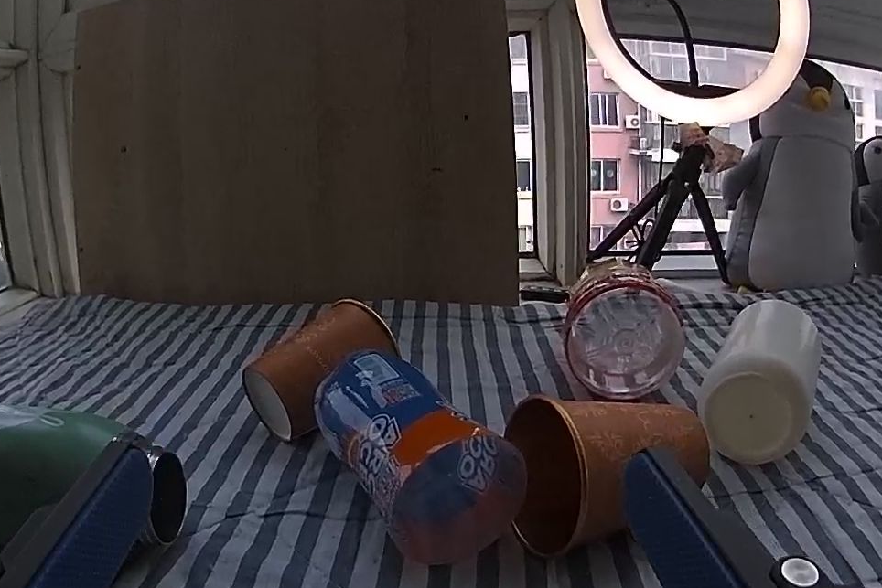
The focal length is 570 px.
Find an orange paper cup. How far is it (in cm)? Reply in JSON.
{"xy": [282, 382], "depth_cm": 32.3}
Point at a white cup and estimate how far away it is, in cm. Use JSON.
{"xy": [755, 399], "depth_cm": 25.3}
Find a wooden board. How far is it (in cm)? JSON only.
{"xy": [287, 130], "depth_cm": 59.8}
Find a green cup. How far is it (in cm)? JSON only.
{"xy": [7, 460], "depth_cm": 20.6}
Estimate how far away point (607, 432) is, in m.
0.212
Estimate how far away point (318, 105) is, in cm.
58.9
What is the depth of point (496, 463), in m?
0.221
